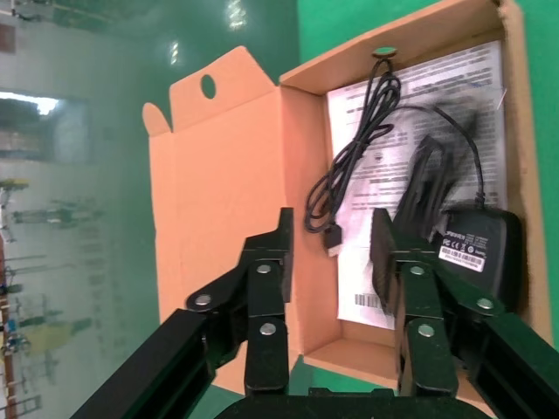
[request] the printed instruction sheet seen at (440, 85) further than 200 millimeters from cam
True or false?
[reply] True.
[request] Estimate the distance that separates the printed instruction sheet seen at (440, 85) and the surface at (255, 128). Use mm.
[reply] 157 millimeters.
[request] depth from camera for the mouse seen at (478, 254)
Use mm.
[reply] 210 millimeters.
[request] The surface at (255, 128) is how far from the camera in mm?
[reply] 334 millimeters.
